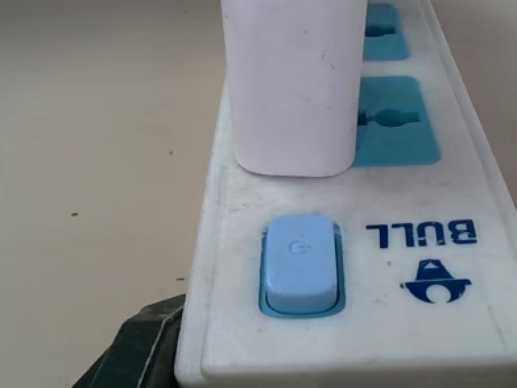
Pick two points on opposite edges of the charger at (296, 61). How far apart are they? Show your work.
True size ~ 2.2 cm
Edge pixels: (227, 61), (362, 61)
Size in the image = 362 - 227 = 135 px
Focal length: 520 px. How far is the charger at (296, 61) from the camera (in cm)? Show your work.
Depth = focal length * true size / size in the image = 520 * 2.2 / 135 = 8.5 cm
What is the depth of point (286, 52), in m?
0.079
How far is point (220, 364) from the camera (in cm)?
6.9
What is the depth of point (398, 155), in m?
0.097
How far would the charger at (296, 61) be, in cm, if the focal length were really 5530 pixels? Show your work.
Depth = focal length * true size / size in the image = 5530 * 2.2 / 135 = 90.1 cm
